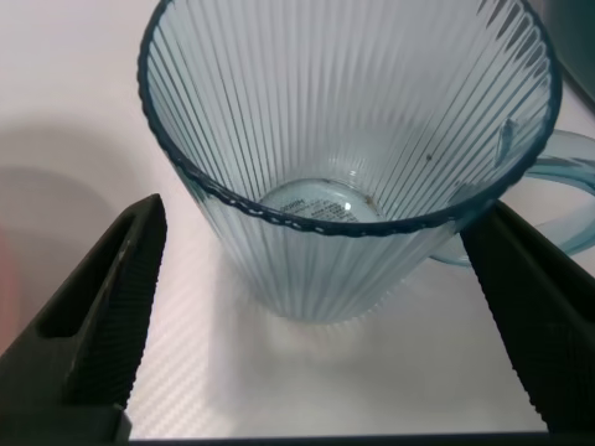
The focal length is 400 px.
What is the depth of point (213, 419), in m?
0.155
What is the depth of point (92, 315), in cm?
7.7
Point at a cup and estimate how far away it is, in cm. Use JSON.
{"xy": [368, 180], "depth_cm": 17.0}
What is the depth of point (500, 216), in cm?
10.1
